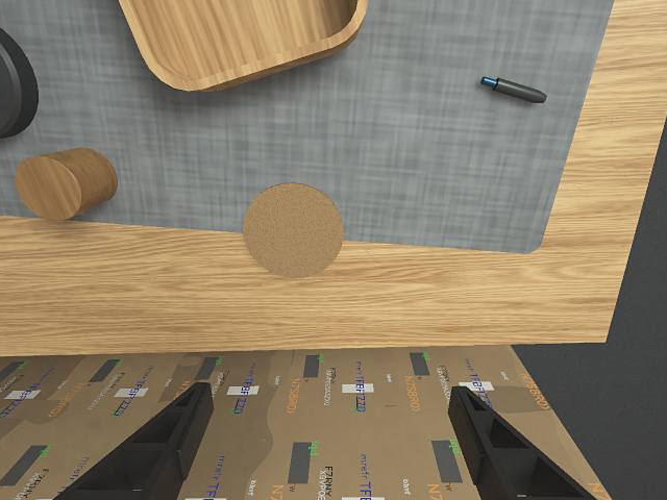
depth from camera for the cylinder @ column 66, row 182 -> ~10.8 inches
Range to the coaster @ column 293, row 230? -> ~13.1 inches
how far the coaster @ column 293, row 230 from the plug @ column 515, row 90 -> ~8.1 inches
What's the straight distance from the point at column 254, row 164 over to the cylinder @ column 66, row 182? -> ~5.4 inches
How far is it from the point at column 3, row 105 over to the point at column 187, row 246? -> ~6.6 inches
